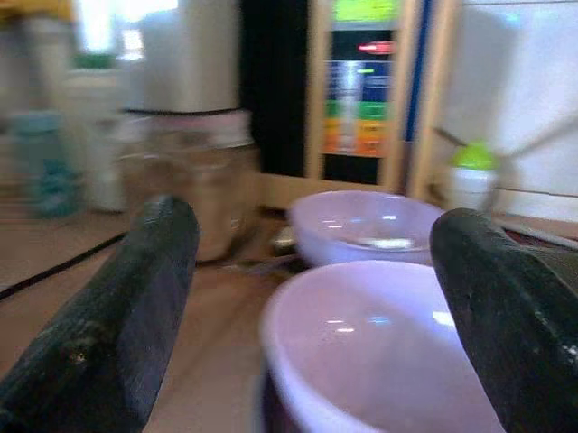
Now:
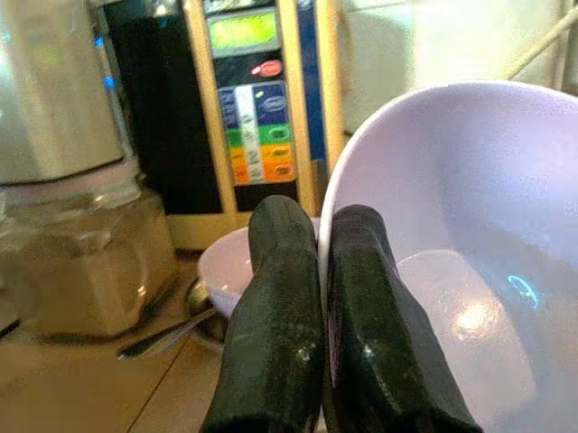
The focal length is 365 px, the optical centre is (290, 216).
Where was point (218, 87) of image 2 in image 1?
[330, 59]
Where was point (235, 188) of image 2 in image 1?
[322, 155]
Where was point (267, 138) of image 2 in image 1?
[363, 113]
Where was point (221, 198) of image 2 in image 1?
[309, 162]
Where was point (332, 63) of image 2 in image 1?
[443, 51]
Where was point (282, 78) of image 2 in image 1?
[393, 58]
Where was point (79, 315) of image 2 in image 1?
hidden
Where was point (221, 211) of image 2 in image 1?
[306, 175]
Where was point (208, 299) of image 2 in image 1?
[289, 245]
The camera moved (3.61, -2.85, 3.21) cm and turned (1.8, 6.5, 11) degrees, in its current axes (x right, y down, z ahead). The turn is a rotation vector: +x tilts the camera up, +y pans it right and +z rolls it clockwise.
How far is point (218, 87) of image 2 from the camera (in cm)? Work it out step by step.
In image 1: (330, 59)
Lens distortion: small
Corrected for the turn = (330, 59) rotated by (-1.8, -6.5, -11) degrees = (259, 72)
Shift in x = 259 - 218 = 41 px
Pixels from centre = 259 - 290 = -31 px
Depth = (focal length · move right - pixels from centre · move ahead) / shift = (365 · 3.61 - (-31) · 3.21) / 41 = (1317.65 - (-99.51)) / 41 = 1417.16 / 41 = 34.6 cm
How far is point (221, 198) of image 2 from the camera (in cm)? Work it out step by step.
In image 1: (309, 162)
Lens distortion: small
Corrected for the turn = (309, 162) rotated by (-1.8, -6.5, -11) degrees = (258, 175)
Shift in x = 258 - 221 = 37 px
Pixels from centre = 258 - 290 = -32 px
Depth = (focal length · move right - pixels from centre · move ahead) / shift = (365 · 3.61 - (-32) · 3.21) / 37 = (1317.65 - (-102.72)) / 37 = 1420.37 / 37 = 38.4 cm
